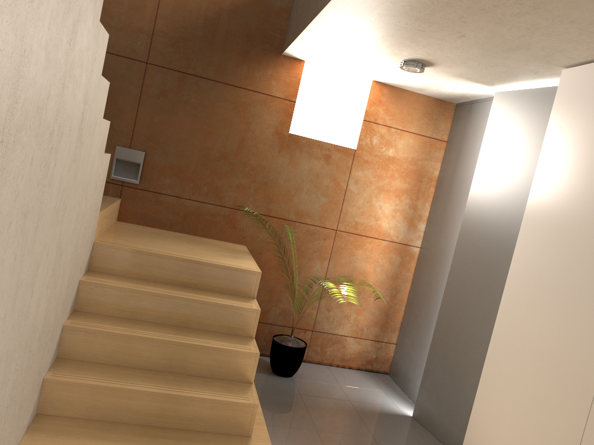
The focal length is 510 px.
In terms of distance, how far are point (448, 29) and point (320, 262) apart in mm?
2293

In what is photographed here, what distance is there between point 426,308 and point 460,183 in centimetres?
108

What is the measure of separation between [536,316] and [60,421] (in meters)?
2.45

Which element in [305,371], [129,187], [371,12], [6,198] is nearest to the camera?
[6,198]

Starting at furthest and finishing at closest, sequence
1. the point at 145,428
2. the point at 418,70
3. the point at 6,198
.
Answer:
1. the point at 418,70
2. the point at 145,428
3. the point at 6,198

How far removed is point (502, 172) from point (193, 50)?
2495 mm

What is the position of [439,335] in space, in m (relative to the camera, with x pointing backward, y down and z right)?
(-3.80, 0.84, 1.05)

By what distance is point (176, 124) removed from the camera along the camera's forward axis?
13.4 ft

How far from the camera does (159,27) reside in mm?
3965

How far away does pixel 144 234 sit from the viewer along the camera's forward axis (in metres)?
3.76

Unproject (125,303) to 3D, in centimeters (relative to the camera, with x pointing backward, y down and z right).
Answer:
(-295, 47, -99)

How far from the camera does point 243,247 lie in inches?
165

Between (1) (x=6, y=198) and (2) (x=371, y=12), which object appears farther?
(2) (x=371, y=12)

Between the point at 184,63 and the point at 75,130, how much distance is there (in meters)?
2.19

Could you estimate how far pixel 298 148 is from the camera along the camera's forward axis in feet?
14.1

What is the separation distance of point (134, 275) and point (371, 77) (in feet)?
8.18

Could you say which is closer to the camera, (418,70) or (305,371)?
(418,70)

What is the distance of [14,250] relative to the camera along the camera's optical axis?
5.12ft

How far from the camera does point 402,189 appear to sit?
4542mm

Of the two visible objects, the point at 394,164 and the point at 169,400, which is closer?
the point at 169,400

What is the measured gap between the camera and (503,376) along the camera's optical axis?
114 inches

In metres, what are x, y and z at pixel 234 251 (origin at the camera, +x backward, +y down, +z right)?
(-3.92, 0.22, -0.48)

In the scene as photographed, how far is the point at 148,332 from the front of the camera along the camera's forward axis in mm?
2829
